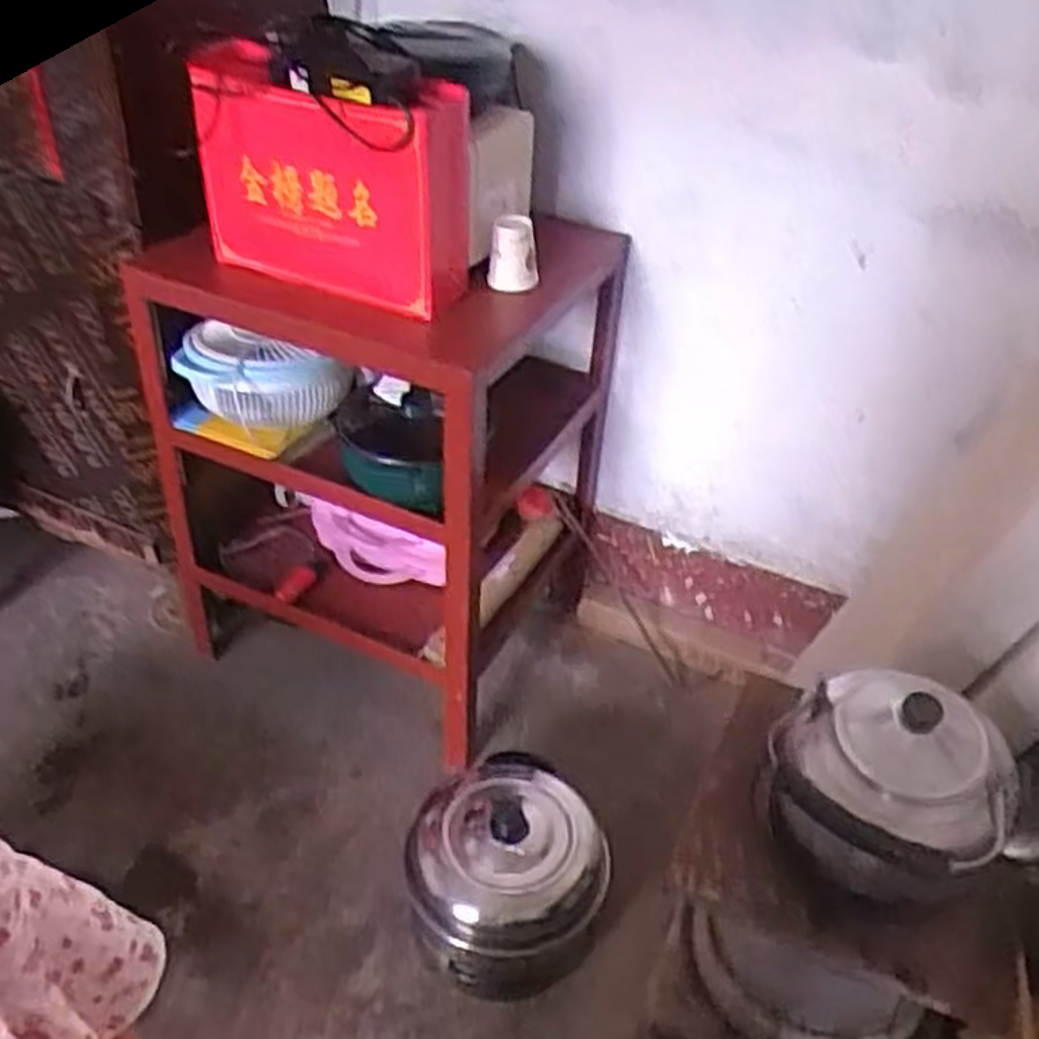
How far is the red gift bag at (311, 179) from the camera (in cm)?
142.8
